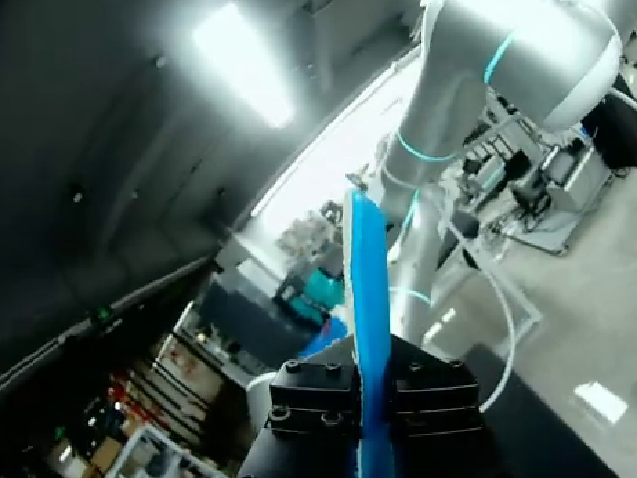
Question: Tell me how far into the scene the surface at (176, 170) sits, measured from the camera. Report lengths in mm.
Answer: Maybe 2963 millimeters.

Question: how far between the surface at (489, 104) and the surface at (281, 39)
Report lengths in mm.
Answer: That's roughly 2004 millimeters.

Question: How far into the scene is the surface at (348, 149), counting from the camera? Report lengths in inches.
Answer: 168.5 inches from the camera.

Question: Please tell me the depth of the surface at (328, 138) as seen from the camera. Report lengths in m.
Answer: 4.285 meters, roughly.

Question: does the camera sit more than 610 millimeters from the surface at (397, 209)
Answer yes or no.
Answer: no

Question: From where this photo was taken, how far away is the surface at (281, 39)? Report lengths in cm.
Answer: It's about 232.5 centimeters away.

